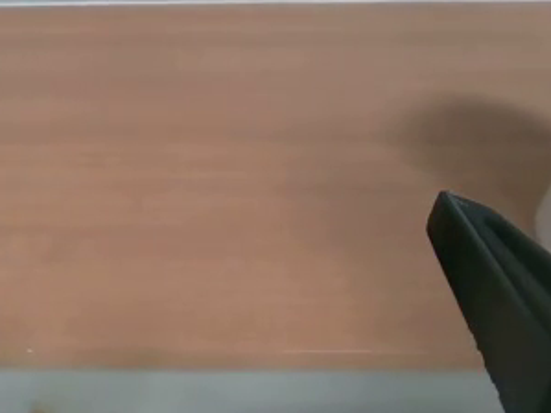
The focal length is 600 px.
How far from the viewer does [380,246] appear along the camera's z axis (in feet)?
1.510

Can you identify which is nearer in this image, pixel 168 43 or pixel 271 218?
pixel 271 218

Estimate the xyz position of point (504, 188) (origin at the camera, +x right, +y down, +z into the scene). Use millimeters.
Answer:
(183, -13, 532)

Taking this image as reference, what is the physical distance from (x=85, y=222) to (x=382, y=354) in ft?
0.759

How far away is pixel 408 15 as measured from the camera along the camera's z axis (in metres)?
0.822

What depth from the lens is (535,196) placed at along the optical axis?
52.9cm

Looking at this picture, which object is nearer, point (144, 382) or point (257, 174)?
point (144, 382)

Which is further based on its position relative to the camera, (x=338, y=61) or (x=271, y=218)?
(x=338, y=61)

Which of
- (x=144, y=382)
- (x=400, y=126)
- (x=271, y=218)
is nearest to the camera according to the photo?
(x=144, y=382)

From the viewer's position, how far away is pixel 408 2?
0.862 metres

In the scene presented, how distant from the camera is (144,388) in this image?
1.212 feet

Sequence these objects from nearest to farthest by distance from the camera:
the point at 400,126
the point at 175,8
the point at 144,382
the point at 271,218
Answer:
the point at 144,382, the point at 271,218, the point at 400,126, the point at 175,8

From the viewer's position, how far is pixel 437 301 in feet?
1.379

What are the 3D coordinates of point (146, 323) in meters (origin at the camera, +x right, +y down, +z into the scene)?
(-0.082, 0.075, 0.374)

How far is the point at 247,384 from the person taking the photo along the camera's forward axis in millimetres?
386

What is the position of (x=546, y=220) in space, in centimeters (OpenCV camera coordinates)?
(19.7, 1.1, 48.6)

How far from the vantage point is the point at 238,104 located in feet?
1.978

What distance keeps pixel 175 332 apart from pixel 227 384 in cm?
4.9

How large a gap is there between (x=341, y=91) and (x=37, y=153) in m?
0.313

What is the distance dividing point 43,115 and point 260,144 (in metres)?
0.210

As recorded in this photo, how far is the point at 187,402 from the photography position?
390mm

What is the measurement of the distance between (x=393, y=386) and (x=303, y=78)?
0.358 m

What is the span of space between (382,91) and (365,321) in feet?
1.061
